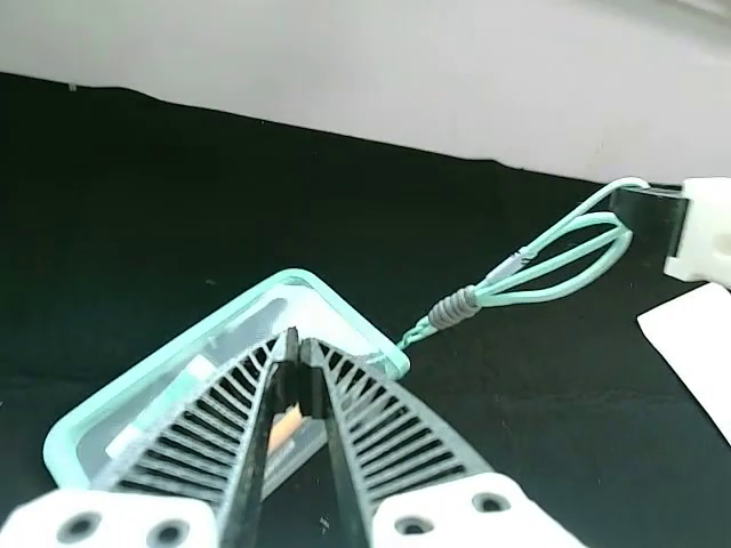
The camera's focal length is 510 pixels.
Q1. What's the distance to the spot at column 643, row 394 from the camera position? In m, please. A rough figure will do.
A1. 0.42 metres

Q2. i need the depth for the spot at column 147, row 477
In m, please. A rough figure will do.
A2. 0.08 metres

Q3. What's the distance to the spot at column 712, row 450 from the camera position? In m, please. A rough figure will do.
A3. 0.38 metres

Q4. Can you tell how far the spot at column 607, row 508 is from the camera? In m, please. A rough figure will do.
A4. 0.37 metres

Q5. how far away is the spot at column 599, row 394 from the camera in this shot
In m, please. A rough figure will do.
A5. 0.43 metres

Q6. How far back from the lens is the spot at column 192, row 476? In m, please. A rough figure will do.
A6. 0.08 metres

Q7. What is the true 3D distance from the spot at column 192, row 476 to the spot at column 603, row 396? In m, please. A rough figure will do.
A7. 0.42 metres

